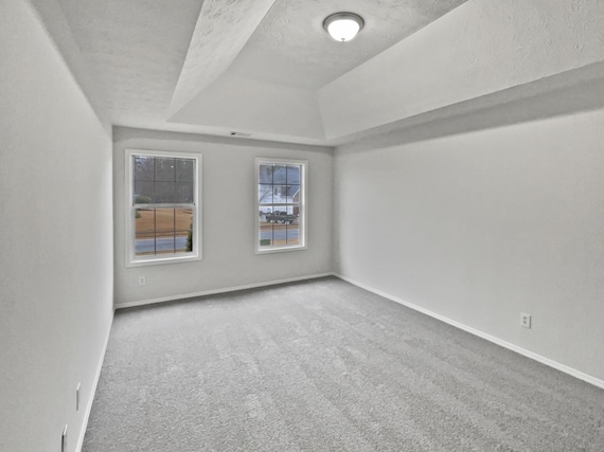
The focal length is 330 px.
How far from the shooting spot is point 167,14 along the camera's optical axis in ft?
5.01

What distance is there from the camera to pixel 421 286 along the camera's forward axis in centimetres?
408

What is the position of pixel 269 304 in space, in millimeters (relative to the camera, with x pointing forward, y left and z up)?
(4376, 423, -1041)

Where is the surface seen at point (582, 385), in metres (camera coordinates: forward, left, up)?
(2.43, -2.15, -1.23)

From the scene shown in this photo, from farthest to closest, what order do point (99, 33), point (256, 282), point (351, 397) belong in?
point (256, 282), point (351, 397), point (99, 33)

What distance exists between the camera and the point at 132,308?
14.0 feet

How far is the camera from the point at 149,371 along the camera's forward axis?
2.75 m

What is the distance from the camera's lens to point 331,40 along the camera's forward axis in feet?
9.63

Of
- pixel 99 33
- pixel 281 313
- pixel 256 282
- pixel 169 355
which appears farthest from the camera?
pixel 256 282

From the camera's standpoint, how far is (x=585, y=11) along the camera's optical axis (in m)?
1.88

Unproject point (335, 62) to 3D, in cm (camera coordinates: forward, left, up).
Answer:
(341, -35, 167)

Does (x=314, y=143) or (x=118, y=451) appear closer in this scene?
(x=118, y=451)

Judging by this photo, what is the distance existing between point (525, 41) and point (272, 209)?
383cm

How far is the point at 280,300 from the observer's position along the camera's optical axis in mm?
4547

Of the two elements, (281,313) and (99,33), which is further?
(281,313)

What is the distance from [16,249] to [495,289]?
3.58 m

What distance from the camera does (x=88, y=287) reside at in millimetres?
2288

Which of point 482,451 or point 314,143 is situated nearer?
point 482,451

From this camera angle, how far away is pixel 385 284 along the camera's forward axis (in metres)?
4.68

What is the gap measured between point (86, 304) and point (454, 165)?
3.59 m

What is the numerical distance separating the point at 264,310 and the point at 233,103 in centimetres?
256

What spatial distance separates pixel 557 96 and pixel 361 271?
3281 millimetres

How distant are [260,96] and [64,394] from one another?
3.50 metres
